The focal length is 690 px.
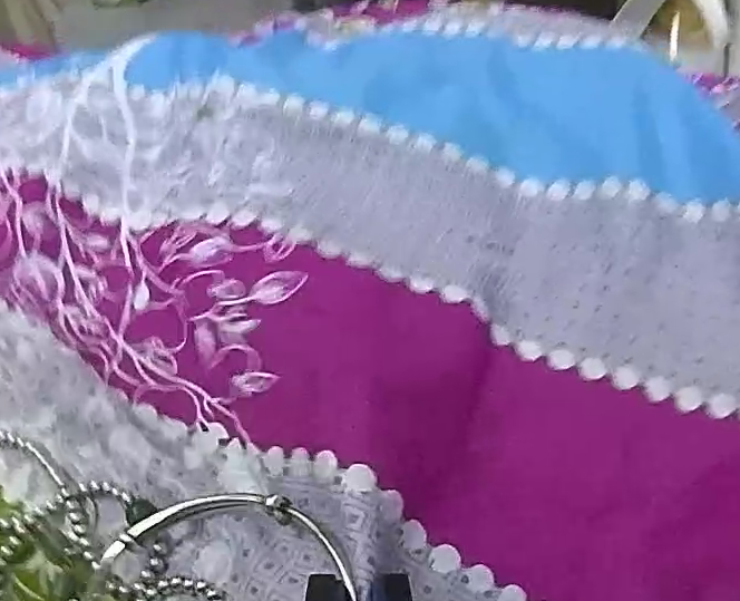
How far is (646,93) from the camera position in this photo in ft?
0.659

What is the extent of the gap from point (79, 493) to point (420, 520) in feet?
0.277

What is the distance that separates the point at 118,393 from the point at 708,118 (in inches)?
7.39

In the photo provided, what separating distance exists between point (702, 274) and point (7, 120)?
0.854 ft

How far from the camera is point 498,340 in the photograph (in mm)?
184

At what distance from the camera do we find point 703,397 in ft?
0.527

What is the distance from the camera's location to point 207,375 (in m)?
0.173

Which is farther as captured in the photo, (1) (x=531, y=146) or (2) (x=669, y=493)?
(1) (x=531, y=146)

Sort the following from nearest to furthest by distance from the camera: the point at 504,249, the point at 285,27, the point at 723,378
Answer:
1. the point at 723,378
2. the point at 504,249
3. the point at 285,27

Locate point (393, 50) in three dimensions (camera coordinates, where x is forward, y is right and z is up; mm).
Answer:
(244, 9, 94)

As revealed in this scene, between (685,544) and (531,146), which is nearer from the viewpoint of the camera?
(685,544)

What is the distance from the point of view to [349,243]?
0.204m

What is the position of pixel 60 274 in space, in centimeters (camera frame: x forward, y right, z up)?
(20.1, -9.7, 1.1)

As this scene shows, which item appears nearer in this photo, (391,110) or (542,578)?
(542,578)

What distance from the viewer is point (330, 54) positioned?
0.824 feet

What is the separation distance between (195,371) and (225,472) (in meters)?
0.031

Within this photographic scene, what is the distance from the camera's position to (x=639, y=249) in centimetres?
18.4

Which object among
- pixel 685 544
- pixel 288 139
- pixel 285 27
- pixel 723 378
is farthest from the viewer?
pixel 285 27

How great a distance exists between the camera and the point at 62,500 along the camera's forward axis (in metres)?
0.154

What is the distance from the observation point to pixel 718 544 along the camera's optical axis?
132 millimetres

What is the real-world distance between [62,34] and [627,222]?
4.467ft

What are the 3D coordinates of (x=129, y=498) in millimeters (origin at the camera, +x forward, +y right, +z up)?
(154, -58, -47)

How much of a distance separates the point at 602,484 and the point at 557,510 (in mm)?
14
